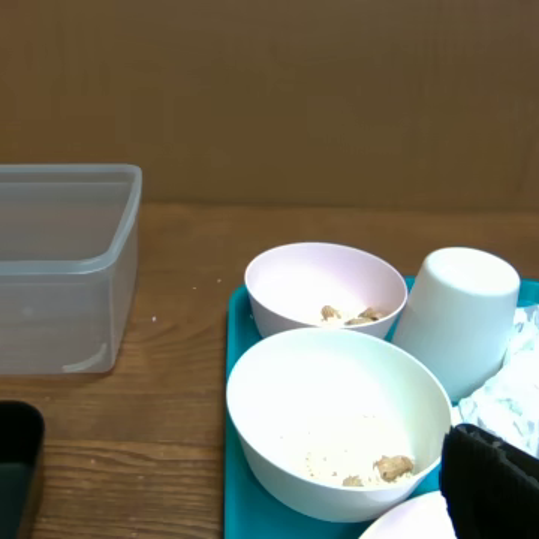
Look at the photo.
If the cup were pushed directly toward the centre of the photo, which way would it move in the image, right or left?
Left
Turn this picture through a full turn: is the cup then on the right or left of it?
Right
